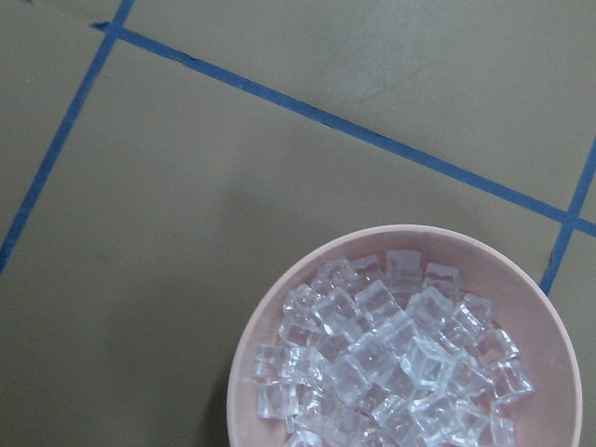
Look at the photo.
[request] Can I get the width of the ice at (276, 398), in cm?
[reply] About 2.7 cm
